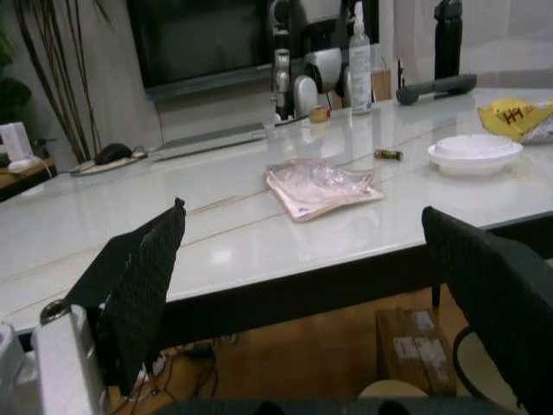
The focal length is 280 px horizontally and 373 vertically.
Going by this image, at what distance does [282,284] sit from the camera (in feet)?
0.729

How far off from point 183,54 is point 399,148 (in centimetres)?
212.6

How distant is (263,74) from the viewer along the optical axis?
2.238m

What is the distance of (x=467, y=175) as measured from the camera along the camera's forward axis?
0.301m

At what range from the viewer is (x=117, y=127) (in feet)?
7.838

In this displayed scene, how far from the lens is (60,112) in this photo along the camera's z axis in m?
2.028

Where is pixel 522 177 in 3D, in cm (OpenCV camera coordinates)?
(25.1, -2.4, 27.5)

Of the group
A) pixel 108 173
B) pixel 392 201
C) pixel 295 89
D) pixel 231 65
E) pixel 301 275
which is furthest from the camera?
pixel 231 65

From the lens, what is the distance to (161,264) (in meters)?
0.094

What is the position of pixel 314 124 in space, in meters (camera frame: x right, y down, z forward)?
(0.113, -0.164, 0.722)

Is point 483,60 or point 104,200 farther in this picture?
point 483,60

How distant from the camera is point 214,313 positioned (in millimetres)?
229

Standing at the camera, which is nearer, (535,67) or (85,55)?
(535,67)

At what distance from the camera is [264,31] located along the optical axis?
7.069ft

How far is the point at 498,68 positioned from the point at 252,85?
1644 millimetres

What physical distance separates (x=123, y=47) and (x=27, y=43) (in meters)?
0.598

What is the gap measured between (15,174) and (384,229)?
154.0 centimetres

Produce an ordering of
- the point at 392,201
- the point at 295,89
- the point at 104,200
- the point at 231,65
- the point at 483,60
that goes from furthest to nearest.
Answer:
the point at 231,65
the point at 483,60
the point at 295,89
the point at 104,200
the point at 392,201

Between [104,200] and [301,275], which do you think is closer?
[301,275]

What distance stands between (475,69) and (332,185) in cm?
162.0

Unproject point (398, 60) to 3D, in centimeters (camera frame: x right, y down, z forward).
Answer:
(96.5, -84.8, 209.4)

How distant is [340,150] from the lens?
475 mm

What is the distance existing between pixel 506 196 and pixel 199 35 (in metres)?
2.277
